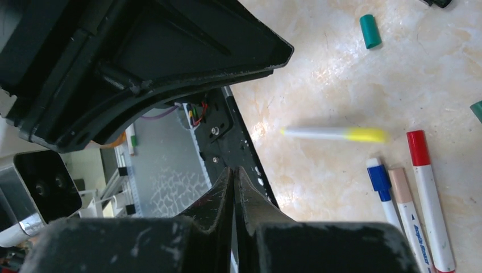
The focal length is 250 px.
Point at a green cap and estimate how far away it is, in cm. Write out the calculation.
Position in the image: (370, 32)
Edge pixels: (366, 15), (374, 46)
Span in pixels = √((374 - 366)² + (46 - 15)²) = 32 px
Real span ≈ 3.2 cm
Distance = focal length · real span / span in pixels = 250 · 3.2 / 32 = 25.0 cm
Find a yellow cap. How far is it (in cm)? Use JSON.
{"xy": [364, 135], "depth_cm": 24.9}
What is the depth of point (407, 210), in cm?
21.5
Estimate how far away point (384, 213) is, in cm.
23.8
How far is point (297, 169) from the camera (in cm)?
31.1
